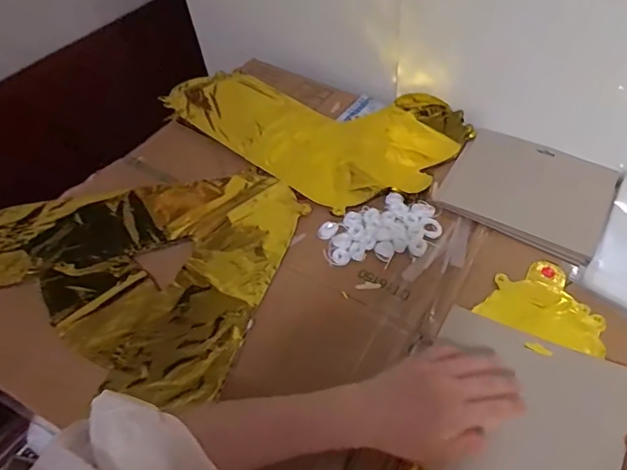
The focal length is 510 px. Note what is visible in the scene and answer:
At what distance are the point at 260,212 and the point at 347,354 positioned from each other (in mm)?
216

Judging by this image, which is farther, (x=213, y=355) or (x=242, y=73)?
(x=242, y=73)

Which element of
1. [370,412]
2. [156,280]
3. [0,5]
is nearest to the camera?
[370,412]

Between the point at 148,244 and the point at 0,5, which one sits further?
the point at 0,5

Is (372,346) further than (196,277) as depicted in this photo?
No

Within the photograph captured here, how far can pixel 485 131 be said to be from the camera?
686 mm

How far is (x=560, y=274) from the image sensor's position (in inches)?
21.47

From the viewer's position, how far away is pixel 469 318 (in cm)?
51.0

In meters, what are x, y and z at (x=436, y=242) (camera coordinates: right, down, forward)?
(0.148, 0.009, 0.592)

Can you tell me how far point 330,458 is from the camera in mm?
465

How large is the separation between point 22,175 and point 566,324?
106.1 centimetres

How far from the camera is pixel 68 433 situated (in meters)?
0.397

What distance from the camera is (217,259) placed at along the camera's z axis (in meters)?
0.608

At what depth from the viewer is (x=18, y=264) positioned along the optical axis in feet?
2.092

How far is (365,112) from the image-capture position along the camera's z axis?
76.7 cm

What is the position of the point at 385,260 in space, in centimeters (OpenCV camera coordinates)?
(8.6, 3.0, 58.6)

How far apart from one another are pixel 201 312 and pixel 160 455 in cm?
19.8

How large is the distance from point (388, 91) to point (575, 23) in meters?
0.285

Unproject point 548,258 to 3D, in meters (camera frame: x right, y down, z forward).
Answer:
(0.276, 0.028, 0.561)

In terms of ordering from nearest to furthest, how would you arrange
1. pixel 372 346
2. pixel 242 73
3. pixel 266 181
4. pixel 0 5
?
pixel 372 346
pixel 266 181
pixel 242 73
pixel 0 5

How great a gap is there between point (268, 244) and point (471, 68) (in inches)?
14.19

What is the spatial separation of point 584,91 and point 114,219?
61.5cm

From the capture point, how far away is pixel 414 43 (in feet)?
2.232
